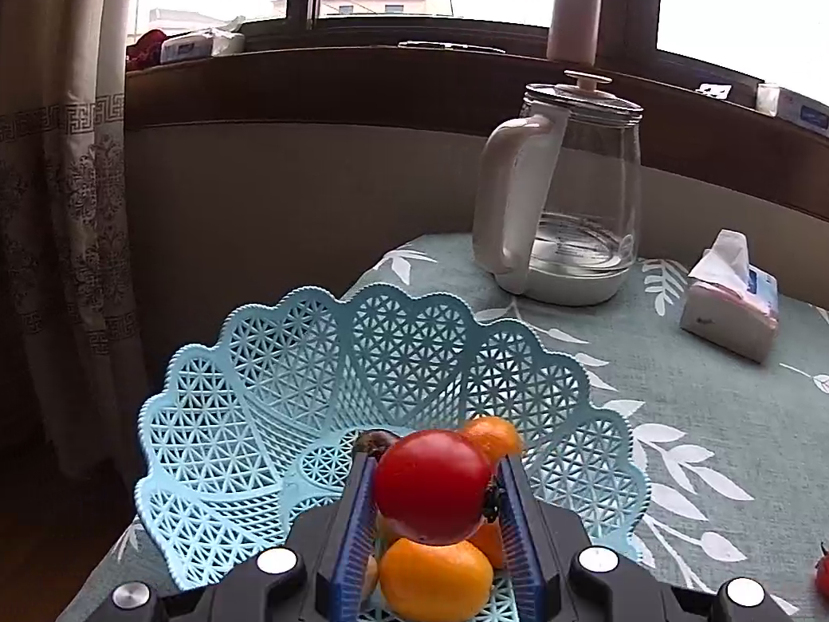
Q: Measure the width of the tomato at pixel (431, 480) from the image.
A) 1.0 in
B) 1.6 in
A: A)
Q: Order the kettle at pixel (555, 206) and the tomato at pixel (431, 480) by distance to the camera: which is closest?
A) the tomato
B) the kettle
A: A)
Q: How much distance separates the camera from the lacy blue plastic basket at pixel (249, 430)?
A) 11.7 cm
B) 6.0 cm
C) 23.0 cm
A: C)
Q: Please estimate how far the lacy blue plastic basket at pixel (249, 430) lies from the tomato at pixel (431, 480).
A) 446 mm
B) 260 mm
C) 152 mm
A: C)
